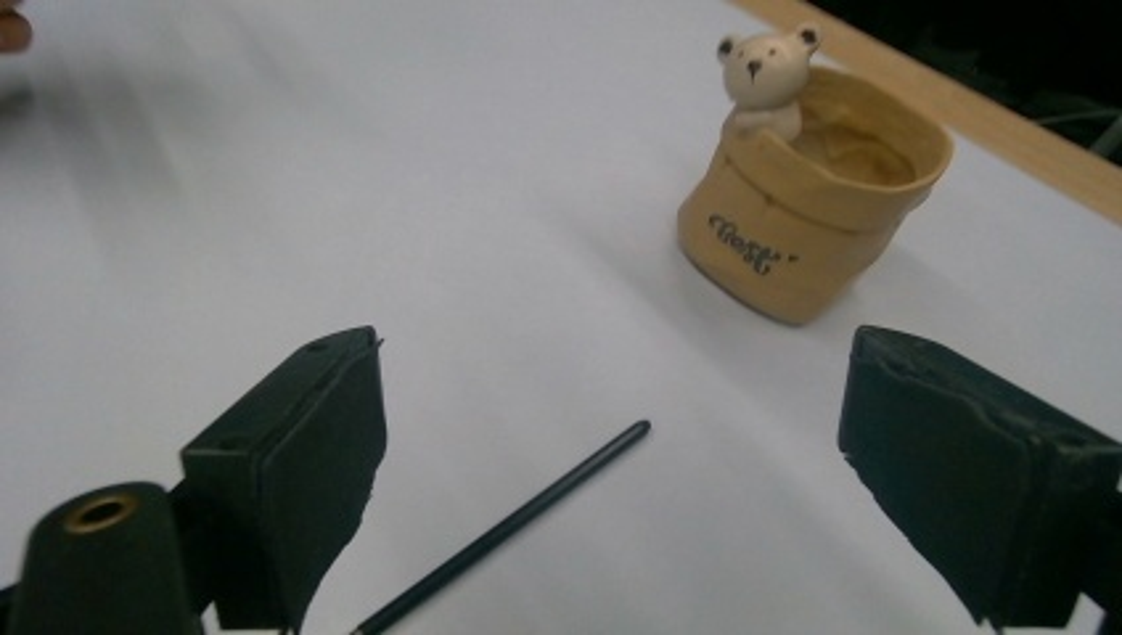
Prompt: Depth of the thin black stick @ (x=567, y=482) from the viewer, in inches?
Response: 7.8

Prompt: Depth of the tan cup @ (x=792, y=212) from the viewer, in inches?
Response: 8.1

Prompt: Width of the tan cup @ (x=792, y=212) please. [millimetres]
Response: 73

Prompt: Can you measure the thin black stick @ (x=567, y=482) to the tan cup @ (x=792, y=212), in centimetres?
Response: 12.5

